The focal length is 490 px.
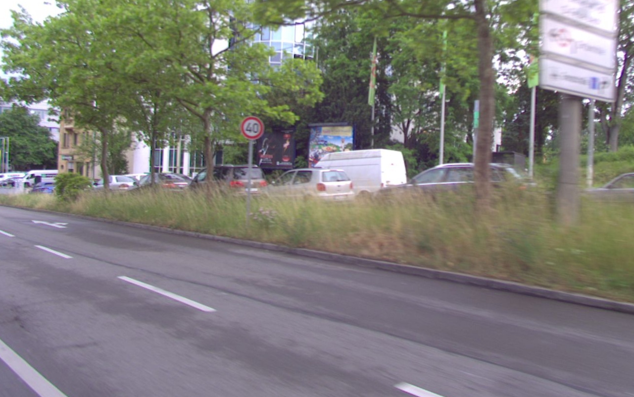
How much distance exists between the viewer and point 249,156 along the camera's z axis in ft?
113

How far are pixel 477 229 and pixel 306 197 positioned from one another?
19.3 ft

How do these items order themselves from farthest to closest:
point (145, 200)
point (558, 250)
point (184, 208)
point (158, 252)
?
point (145, 200) → point (184, 208) → point (158, 252) → point (558, 250)

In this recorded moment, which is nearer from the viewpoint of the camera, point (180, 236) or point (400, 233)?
point (400, 233)

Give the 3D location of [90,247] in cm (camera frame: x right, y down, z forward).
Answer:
(-565, 116, 1320)

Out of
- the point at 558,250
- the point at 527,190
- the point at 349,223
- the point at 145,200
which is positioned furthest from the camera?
the point at 145,200

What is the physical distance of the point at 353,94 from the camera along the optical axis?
2910 cm

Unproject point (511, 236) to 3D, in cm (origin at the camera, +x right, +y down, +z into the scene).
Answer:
(285, 55, 702)

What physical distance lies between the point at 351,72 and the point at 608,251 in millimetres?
25484

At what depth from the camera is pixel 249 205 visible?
48.8 feet

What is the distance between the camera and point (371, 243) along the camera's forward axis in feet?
31.1

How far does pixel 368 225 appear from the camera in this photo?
10201mm

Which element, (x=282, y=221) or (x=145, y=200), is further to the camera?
(x=145, y=200)

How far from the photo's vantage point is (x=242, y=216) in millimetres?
13660

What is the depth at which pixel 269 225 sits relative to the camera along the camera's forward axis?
12473 millimetres

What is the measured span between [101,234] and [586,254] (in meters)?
14.6

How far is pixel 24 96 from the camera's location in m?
22.0

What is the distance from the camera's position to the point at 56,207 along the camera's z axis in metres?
27.9

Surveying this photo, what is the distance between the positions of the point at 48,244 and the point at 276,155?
20102 mm

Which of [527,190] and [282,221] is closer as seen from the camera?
[527,190]

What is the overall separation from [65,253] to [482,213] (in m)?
9.42

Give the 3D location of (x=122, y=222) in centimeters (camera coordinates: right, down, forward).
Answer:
(-710, 83, 1919)

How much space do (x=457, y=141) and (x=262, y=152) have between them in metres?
13.1
